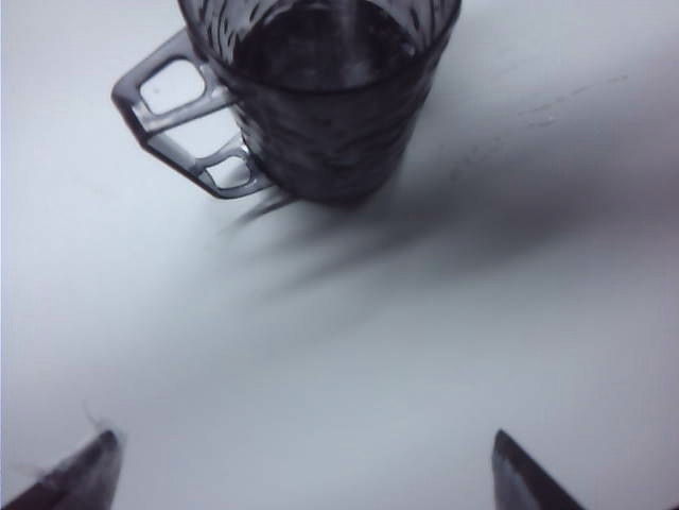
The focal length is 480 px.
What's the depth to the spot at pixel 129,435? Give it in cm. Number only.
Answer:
19.6
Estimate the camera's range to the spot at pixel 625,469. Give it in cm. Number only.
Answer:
19.6
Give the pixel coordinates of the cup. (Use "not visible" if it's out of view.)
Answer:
330,96
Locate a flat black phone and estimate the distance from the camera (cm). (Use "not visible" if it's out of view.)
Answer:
not visible
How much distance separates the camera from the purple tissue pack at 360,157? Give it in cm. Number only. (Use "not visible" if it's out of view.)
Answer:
not visible
